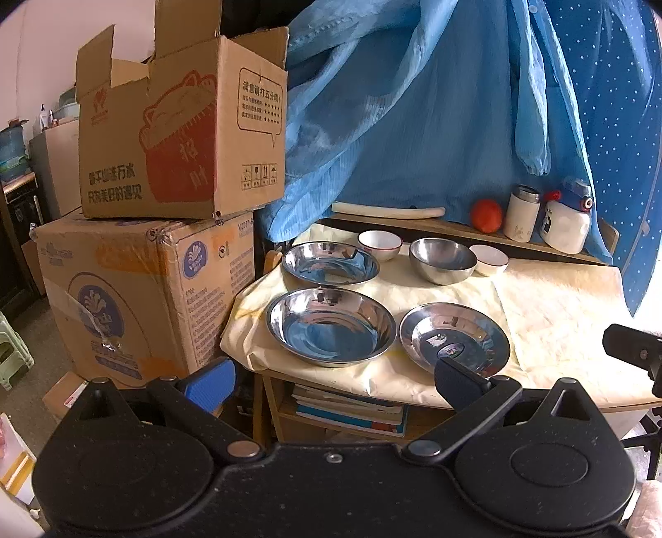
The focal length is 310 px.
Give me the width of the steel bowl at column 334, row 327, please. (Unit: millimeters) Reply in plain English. For the steel bowl at column 334, row 327, the width is 163 mm.
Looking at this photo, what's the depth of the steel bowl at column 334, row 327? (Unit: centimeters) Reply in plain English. Along the camera's viewing axis, the steel bowl at column 334, row 327 is 41.8 cm out.
